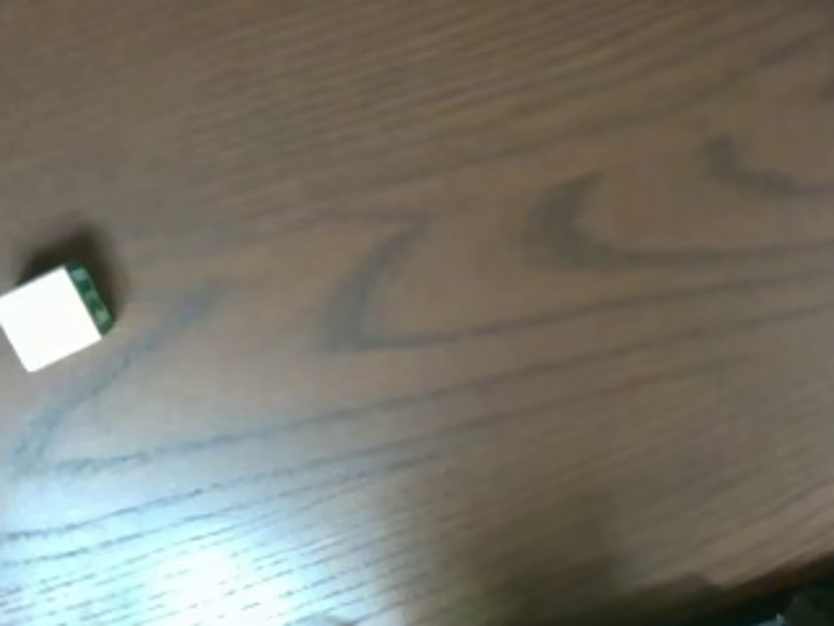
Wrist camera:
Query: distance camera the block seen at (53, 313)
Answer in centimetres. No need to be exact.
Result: roughly 31 cm
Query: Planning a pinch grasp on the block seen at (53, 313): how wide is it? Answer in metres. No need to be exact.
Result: roughly 0.04 m
